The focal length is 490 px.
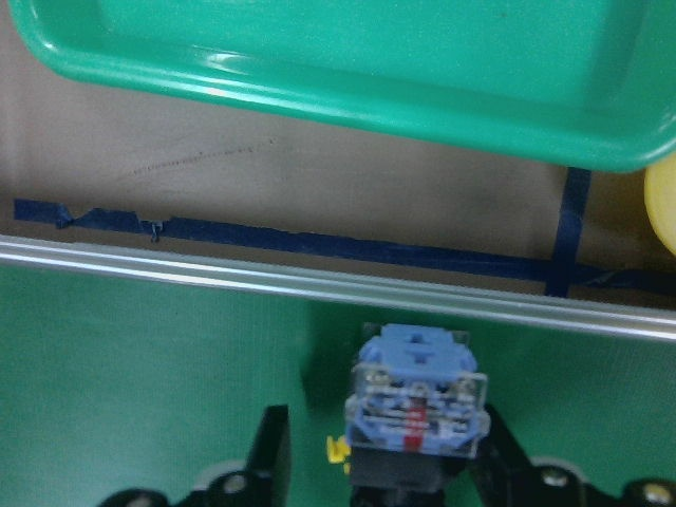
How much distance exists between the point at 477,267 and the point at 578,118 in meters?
0.071

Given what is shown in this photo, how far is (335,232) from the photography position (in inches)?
8.49

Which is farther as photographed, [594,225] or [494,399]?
[594,225]

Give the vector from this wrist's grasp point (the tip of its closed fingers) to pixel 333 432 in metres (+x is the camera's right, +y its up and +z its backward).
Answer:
(-0.014, -0.002, -0.003)

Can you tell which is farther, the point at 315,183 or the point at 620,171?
the point at 315,183

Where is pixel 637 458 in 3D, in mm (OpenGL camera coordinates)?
(95, -66, -156)

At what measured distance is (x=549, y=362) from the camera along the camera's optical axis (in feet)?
0.493

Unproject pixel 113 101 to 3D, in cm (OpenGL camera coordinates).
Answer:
(-9.7, 6.5, -21.0)

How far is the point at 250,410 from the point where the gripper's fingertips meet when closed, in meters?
0.042

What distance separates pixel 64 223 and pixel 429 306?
174 mm

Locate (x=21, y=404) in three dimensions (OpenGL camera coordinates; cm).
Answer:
(-11.2, -5.3, -17.2)

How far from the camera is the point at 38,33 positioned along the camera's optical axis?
179 mm

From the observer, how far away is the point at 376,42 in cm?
18.9

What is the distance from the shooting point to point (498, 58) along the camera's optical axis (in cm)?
18.6

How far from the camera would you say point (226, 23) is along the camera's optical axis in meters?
0.193

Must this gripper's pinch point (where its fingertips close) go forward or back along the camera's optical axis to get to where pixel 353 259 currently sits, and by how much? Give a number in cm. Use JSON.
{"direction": "forward", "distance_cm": 5.8}

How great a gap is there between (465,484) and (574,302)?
0.070 metres

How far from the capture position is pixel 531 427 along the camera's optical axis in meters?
0.156

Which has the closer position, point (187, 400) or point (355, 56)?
point (187, 400)

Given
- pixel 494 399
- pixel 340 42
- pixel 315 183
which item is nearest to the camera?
pixel 494 399

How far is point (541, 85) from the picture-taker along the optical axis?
0.612 feet

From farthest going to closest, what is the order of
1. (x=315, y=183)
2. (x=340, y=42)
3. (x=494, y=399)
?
(x=315, y=183) → (x=340, y=42) → (x=494, y=399)

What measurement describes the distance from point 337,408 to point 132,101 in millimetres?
153

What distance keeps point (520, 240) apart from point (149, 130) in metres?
0.166

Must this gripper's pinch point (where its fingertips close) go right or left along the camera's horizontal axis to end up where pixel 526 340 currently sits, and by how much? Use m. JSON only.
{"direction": "right", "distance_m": 0.045}

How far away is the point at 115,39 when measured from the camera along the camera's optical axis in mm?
194

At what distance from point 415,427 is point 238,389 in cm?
6.4
